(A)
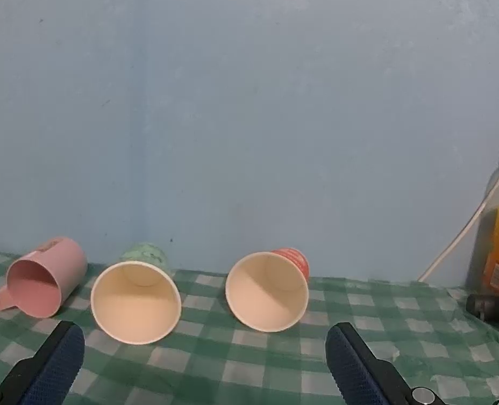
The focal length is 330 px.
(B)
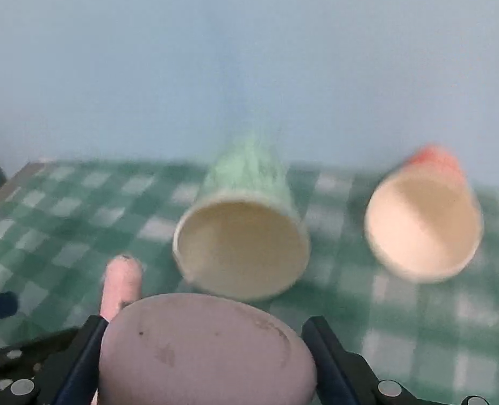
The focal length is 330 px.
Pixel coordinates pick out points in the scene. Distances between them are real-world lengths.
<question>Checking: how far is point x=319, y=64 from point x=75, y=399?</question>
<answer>299 millimetres</answer>
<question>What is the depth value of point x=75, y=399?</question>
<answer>67 millimetres</answer>
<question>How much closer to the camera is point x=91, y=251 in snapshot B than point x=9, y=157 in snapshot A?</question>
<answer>146 millimetres</answer>
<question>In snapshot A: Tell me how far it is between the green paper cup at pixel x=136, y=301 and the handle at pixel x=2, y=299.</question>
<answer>164 millimetres</answer>
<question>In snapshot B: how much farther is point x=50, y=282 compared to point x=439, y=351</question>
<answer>67 millimetres</answer>
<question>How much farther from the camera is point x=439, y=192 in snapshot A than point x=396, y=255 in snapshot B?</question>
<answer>174 millimetres</answer>
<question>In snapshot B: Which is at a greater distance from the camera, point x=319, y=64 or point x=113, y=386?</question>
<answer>Point x=319, y=64</answer>
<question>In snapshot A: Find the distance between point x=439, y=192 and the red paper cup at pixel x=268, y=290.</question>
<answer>277 millimetres</answer>
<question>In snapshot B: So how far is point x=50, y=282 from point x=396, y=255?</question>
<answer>290 millimetres</answer>
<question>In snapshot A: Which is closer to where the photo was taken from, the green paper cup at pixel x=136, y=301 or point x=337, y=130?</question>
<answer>The green paper cup at pixel x=136, y=301</answer>
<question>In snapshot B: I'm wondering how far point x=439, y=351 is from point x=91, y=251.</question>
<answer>293 millimetres</answer>
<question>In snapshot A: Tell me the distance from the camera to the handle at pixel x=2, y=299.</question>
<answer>290 millimetres</answer>
